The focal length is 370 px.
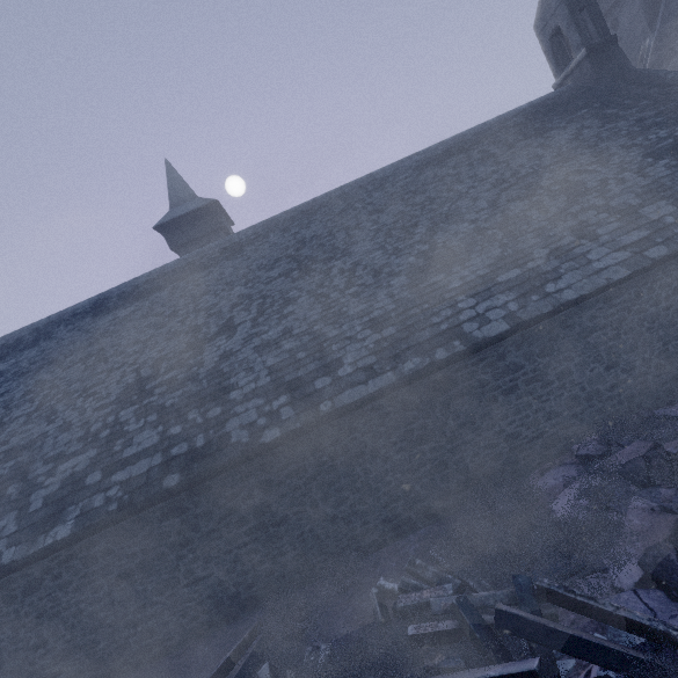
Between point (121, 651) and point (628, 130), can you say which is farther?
point (628, 130)

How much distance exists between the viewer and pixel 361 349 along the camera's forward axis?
790cm

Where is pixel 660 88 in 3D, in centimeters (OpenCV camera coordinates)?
(1034, -805, 1175)

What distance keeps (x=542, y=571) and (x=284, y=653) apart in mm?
3748

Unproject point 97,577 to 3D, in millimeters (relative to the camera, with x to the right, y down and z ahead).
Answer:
(-4517, 4489, 7037)

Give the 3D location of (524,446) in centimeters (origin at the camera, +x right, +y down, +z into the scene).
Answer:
(373, 216, 727)

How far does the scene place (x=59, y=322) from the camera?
43.3 feet

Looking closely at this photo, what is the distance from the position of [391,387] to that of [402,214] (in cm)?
627

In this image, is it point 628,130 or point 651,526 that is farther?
point 628,130

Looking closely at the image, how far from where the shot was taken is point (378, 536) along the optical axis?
283 inches

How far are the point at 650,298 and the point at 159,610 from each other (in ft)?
37.6

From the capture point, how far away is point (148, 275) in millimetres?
13453

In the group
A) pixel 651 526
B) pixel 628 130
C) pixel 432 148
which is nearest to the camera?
pixel 651 526

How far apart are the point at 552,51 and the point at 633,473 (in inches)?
647

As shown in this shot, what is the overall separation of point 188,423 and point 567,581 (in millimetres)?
7047

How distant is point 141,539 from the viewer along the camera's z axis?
23.2 ft

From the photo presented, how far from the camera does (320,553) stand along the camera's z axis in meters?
7.15

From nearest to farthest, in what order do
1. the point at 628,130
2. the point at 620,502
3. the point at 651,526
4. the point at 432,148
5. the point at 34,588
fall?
the point at 651,526, the point at 620,502, the point at 34,588, the point at 628,130, the point at 432,148

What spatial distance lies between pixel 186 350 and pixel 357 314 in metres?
4.63

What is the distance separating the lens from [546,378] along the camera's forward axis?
23.9ft

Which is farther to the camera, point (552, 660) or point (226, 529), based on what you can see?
point (226, 529)

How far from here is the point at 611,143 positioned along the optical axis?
10450mm

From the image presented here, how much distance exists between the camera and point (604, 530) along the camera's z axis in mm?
4676
